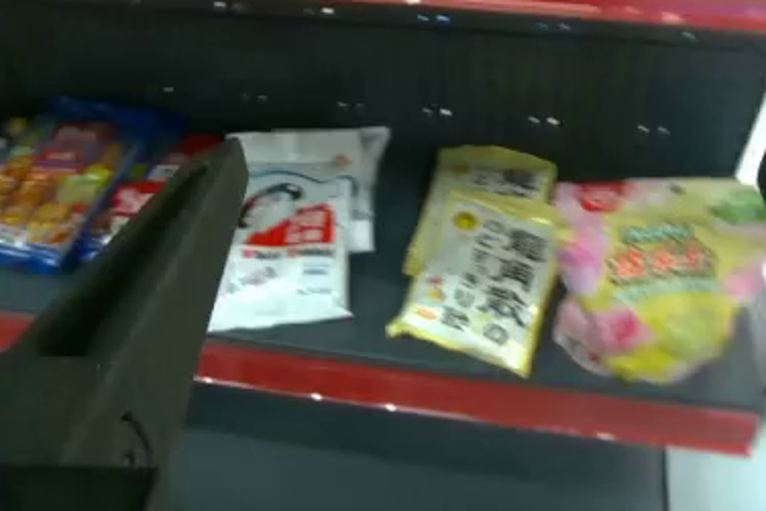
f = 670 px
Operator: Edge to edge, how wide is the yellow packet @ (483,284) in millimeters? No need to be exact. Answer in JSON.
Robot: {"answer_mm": 121}
